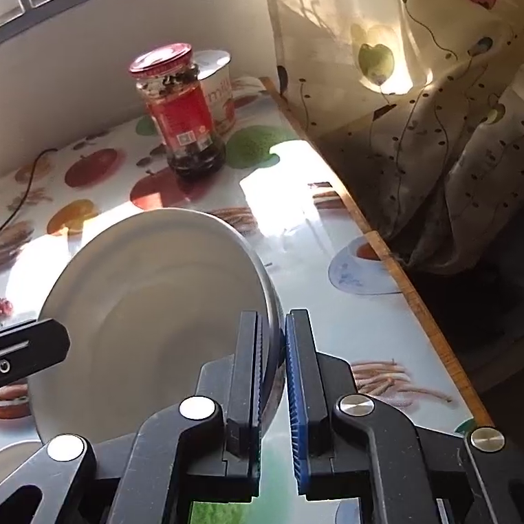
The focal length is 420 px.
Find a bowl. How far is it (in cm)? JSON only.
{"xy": [150, 299], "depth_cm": 16.7}
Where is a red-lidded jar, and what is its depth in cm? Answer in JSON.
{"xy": [165, 73], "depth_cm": 36.8}
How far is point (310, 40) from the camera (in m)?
0.494
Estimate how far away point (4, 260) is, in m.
0.419
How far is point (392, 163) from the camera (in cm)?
49.7
